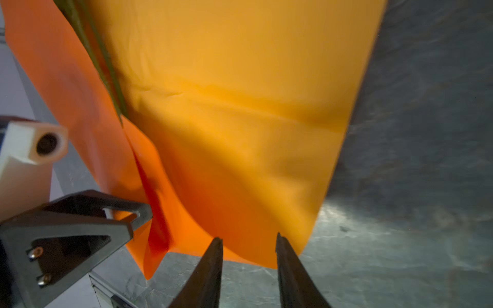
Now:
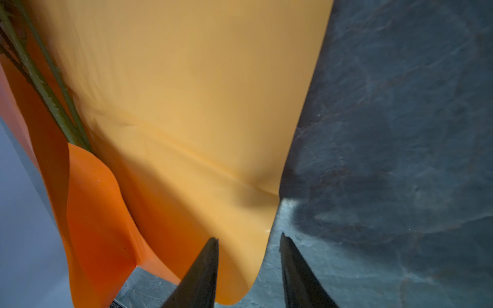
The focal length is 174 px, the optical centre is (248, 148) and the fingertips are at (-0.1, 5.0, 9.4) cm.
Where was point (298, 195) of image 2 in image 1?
[347, 187]
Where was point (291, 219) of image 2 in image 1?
[337, 211]
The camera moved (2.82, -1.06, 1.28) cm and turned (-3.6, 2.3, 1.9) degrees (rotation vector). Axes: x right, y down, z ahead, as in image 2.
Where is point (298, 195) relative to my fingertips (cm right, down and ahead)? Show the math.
Same point in image 1: (347, 187)
Lens distortion: small
With the camera's turn undone = (347, 187) rotated by (3.6, -2.3, -1.9) degrees = (338, 172)
Parallax in x = 338 - 298 = 40 px
Pixels from centre = 338 - 248 = 90 px
Depth = (focal length · move right - pixels from centre · move ahead) / parallax = (174 · 2.82 - 90 · 1.28) / 40 = (490.68 - 115.2) / 40 = 375.48 / 40 = 9.4 cm
Right of the camera = (x - centre x) · depth / focal length = (298 - 248) · 9.4 / 174 = 2.7 cm
Down from the camera = (y - centre y) · depth / focal length = (195 - 148) · 9.4 / 174 = 2.5 cm
Offset = (right, down, depth) - fingertips = (2.7, 2.5, 9.4) - (-0.1, 5.0, 9.4) = (2.8, -2.5, 0.0) cm
Between the fingers? no
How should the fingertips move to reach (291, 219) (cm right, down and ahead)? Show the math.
Same point in image 1: (337, 211)
Lens distortion: small
With the camera's turn undone = (337, 211) rotated by (3.6, -2.3, -1.9) degrees = (328, 195)
Parallax in x = 328 - 291 = 37 px
Pixels from centre = 328 - 248 = 80 px
Depth = (focal length · move right - pixels from centre · move ahead) / parallax = (174 · 2.82 - 80 · 1.28) / 37 = (490.68 - 102.4) / 37 = 388.28 / 37 = 10.5 cm
Right of the camera ≈ 2.6 cm
Down from the camera ≈ 4.0 cm
Offset = (right, down, depth) - fingertips = (2.6, 4.0, 10.5) - (-0.1, 5.0, 9.4) = (2.7, -1.0, 1.1) cm
Between the fingers? maybe
